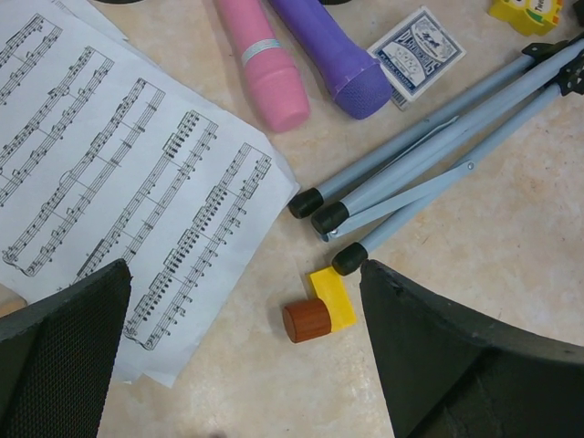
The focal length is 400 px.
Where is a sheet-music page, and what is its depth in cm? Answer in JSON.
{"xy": [41, 152], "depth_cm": 31.3}
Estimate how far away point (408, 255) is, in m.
0.352
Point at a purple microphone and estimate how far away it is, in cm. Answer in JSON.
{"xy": [359, 86], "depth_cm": 32.9}
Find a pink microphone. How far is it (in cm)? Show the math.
Location: (272, 75)
Endpoints: (244, 68), (285, 52)
Size in the image = √((285 - 244)² + (68 - 52)²) = 44 px
Physical size ≈ 3.7 cm
Depth = focal length × physical size / size in the image = 400 × 3.7 / 44 = 33.6 cm
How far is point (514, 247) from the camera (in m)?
0.373
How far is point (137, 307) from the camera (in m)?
0.302
